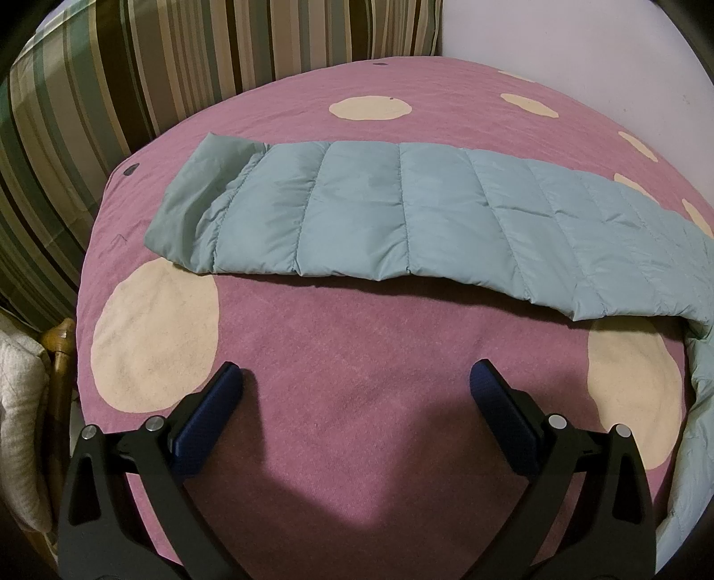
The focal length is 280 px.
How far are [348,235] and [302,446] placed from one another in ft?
0.33

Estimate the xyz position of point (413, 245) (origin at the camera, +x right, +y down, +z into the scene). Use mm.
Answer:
(27, -22, 129)

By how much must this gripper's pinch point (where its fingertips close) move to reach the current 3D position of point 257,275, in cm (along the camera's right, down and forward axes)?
(-5.3, -4.3, 0.8)

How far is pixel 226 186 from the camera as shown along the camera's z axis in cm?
16.9

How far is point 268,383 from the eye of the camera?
0.348 ft

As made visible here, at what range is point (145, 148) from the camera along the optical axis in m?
0.36

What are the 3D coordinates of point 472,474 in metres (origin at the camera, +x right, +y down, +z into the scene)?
(0.044, 0.070, 0.082)

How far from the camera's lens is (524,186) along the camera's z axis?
0.16 m

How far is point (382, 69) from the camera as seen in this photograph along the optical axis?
0.45 metres

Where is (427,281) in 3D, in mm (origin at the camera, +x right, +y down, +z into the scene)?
(33, -5, 130)

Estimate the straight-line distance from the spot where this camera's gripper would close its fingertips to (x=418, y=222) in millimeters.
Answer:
78

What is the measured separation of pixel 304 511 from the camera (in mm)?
77

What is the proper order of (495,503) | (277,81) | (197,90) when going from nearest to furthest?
1. (495,503)
2. (197,90)
3. (277,81)

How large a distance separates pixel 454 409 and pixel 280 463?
0.07 metres

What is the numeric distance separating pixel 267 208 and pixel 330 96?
0.964 ft

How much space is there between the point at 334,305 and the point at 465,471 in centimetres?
9.2

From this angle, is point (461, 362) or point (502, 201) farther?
point (502, 201)

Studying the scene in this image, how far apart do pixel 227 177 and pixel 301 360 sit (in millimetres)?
144

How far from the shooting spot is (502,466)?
3.24 inches

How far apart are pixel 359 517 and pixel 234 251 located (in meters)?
0.14

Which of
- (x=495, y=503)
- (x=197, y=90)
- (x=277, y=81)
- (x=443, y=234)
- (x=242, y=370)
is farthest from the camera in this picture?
(x=277, y=81)

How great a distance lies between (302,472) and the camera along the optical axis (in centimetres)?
8.6

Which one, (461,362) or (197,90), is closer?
(461,362)

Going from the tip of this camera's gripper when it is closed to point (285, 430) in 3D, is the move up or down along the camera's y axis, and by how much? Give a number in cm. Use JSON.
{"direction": "down", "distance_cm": 2.0}

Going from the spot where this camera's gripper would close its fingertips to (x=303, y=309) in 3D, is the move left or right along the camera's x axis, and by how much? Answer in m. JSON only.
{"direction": "left", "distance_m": 0.025}

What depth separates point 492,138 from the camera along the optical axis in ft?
0.71

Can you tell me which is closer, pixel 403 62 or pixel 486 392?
pixel 486 392
